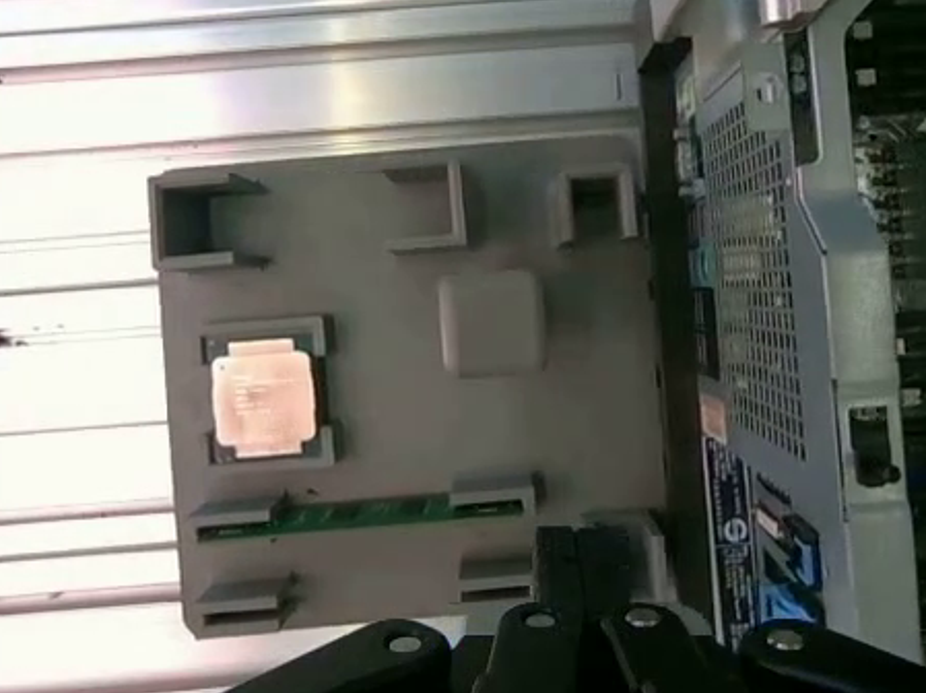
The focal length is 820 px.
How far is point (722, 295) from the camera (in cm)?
31.1
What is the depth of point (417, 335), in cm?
36.5
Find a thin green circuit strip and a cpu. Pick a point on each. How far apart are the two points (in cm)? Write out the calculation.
Thin green circuit strip: pixel (366, 512), depth ~ 34.9 cm
Cpu: pixel (269, 397), depth ~ 34.8 cm
Gap in the image plane ~ 6.5 cm
Depth gap = 34.9 - 34.8 = 0.1 cm
Distance = sqrt(gap in the image plane**2 + depth gap**2) = sqrt(6.5**2 + 0.1**2) = 6.5 cm
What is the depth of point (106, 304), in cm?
36.9
